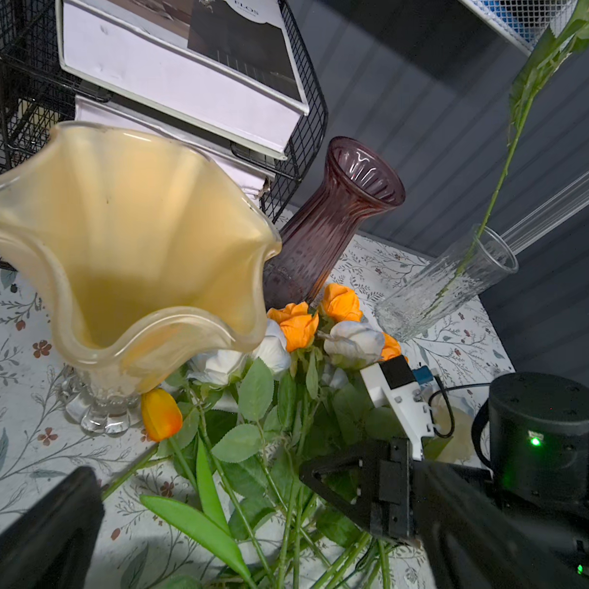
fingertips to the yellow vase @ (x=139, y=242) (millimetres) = 183
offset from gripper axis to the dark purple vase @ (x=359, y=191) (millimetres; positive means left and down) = -100, -27
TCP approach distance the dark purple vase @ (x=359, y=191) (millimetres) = 263
